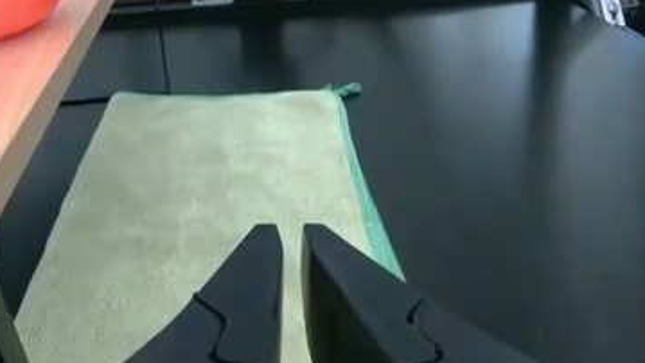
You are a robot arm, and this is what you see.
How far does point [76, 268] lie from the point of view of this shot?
30.7 centimeters

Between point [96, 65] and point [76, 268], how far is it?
32.2 centimeters

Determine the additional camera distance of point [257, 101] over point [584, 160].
6.5 centimeters

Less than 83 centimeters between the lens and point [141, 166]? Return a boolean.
true

